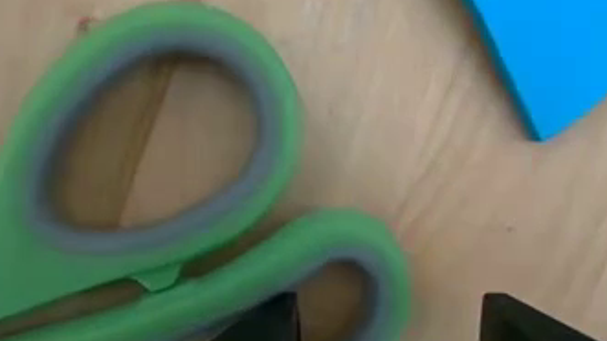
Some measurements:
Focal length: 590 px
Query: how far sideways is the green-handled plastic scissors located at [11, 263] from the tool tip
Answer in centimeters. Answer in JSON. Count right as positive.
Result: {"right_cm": -5.8}
